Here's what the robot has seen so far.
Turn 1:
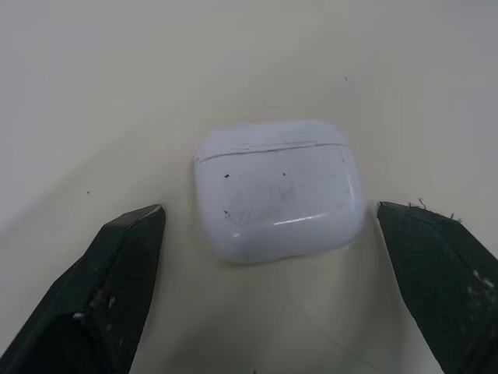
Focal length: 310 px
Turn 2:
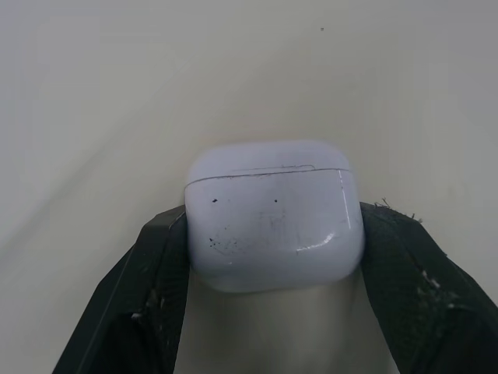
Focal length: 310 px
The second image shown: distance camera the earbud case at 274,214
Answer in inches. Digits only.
3
